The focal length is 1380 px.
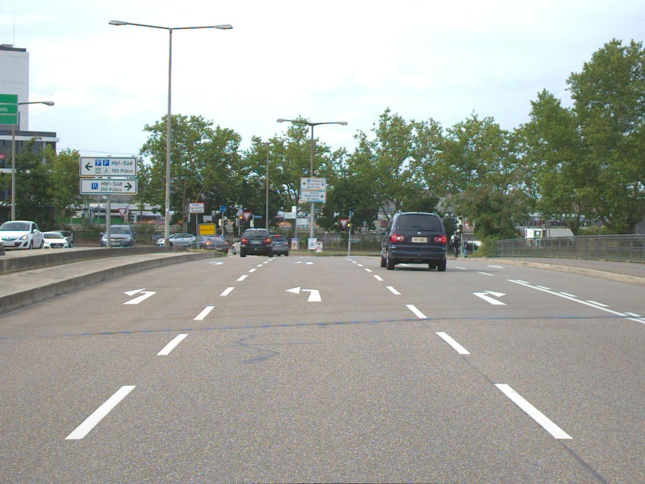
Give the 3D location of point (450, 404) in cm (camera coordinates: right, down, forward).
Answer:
(105, 133, 1132)

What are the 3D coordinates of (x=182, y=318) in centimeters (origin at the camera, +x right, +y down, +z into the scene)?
(-205, 111, 2027)

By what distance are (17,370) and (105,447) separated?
196 inches

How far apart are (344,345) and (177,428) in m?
6.30

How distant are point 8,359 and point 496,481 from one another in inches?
318

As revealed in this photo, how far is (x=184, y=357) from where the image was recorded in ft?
49.4

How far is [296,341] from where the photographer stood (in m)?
16.8

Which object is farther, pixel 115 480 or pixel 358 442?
pixel 358 442

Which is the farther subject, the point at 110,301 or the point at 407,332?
the point at 110,301

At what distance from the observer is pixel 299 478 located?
8.11m

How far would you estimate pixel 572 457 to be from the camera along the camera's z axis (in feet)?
28.9

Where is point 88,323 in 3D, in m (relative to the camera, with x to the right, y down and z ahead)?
(-3.33, 1.15, 19.69)

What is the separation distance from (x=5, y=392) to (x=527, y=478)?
5.68 meters

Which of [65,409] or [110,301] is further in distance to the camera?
[110,301]

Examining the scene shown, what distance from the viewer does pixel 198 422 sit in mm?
10422

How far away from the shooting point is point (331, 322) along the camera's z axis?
1965cm

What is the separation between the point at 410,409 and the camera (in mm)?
11143

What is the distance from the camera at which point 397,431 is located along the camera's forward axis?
9931 mm

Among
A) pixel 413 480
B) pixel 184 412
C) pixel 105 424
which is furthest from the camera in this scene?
pixel 184 412

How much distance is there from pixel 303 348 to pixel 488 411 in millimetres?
5343

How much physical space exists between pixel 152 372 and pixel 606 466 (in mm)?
6178

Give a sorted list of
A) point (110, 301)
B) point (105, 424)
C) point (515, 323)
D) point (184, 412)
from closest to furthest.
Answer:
point (105, 424) < point (184, 412) < point (515, 323) < point (110, 301)

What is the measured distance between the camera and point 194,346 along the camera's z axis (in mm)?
16092
